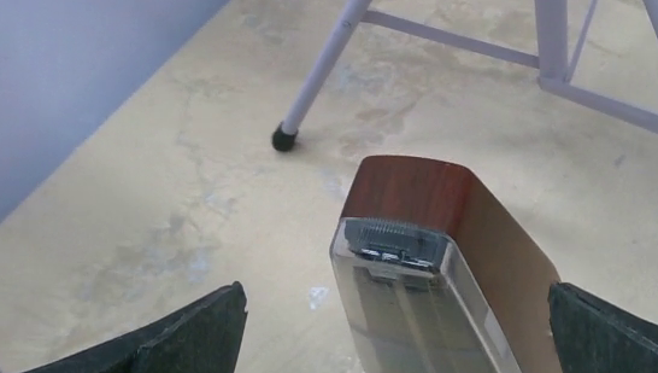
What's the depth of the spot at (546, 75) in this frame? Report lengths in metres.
0.339 meters
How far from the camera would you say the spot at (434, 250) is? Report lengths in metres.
0.147 meters
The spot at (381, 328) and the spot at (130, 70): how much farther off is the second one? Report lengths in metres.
0.415 meters
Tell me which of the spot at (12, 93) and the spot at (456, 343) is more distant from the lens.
the spot at (12, 93)
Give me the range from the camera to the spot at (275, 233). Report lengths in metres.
0.420 meters
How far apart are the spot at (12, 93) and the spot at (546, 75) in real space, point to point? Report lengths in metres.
0.487 meters
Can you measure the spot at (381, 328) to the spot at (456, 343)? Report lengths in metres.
0.028 meters
